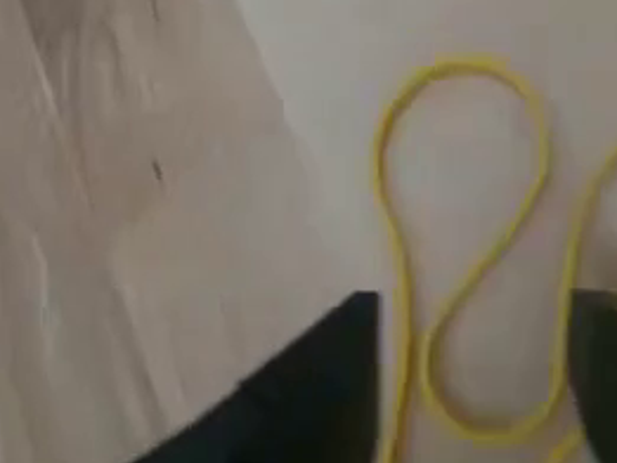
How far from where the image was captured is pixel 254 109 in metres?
0.145

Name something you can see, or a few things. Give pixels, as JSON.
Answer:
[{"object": "yellow rubber band", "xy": [570, 244]}]

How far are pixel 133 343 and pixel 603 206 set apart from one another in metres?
0.088

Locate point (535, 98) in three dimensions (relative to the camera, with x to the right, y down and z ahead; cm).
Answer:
(3.9, -2.3, 12.6)

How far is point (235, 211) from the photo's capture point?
14.4 cm

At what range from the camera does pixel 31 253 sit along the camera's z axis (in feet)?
0.520

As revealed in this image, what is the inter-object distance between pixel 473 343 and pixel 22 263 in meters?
0.091

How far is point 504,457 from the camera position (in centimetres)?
12.0

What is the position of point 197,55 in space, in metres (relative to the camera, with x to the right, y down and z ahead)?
(-0.021, -0.035, 0.151)

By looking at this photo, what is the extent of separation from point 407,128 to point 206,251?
0.143ft

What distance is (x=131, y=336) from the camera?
148 millimetres

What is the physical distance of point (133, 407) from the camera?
0.478ft

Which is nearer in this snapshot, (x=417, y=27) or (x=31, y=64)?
(x=417, y=27)

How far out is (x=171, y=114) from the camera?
152 mm

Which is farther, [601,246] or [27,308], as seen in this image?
[27,308]

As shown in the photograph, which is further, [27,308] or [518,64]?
[27,308]

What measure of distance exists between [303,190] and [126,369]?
47 mm

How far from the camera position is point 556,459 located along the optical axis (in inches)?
4.58
